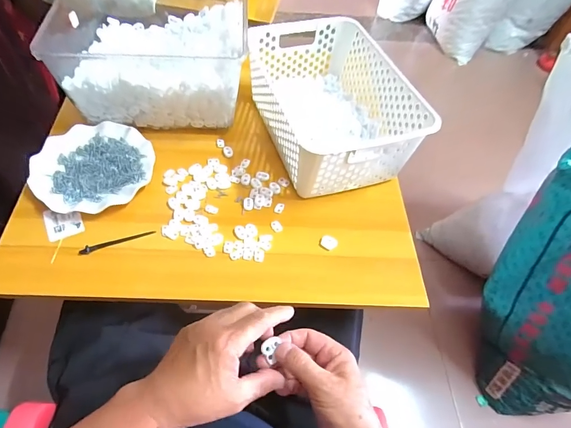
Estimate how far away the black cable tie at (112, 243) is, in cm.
48.3
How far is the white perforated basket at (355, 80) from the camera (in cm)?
55.7
